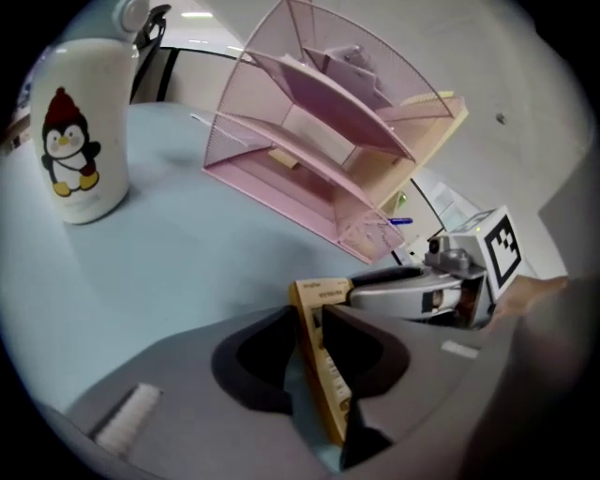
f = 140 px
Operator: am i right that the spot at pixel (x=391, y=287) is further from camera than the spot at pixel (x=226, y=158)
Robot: Nope
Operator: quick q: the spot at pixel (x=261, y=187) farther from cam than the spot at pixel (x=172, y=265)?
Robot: Yep
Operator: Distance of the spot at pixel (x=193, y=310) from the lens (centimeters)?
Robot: Roughly 7.7 cm
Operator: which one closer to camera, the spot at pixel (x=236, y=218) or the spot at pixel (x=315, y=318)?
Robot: The spot at pixel (x=315, y=318)
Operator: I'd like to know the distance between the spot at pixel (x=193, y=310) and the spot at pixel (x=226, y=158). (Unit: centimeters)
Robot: Roughly 23.8 cm
